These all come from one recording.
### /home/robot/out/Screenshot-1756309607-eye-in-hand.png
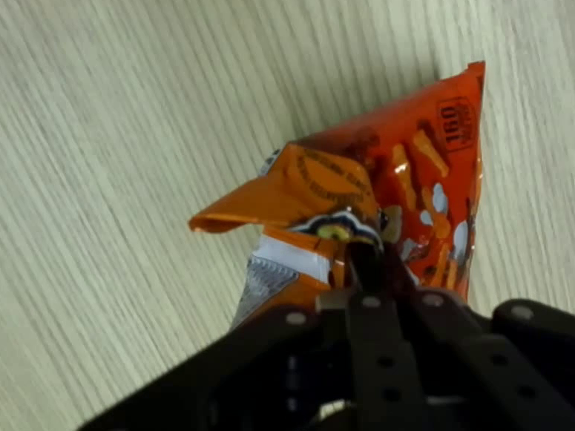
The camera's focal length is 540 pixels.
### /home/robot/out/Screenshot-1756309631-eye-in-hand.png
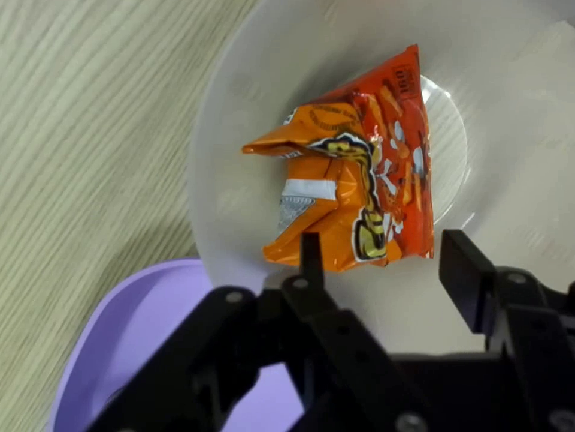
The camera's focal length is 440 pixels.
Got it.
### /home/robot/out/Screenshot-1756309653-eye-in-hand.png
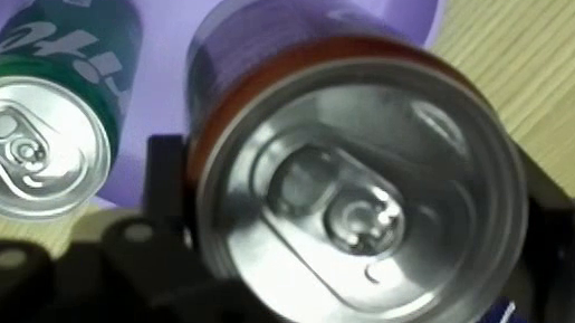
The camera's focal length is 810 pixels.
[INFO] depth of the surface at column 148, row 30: 34.9cm
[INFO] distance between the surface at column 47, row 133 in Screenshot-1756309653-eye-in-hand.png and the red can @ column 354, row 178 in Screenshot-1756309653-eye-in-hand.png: 14.1cm
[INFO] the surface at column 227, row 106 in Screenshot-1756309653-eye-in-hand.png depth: 14.2cm
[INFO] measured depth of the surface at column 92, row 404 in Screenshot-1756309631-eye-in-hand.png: 28.2cm
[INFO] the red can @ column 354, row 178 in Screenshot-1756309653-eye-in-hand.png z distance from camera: 14.1cm
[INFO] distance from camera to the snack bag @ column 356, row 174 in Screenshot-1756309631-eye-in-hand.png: 20.6cm
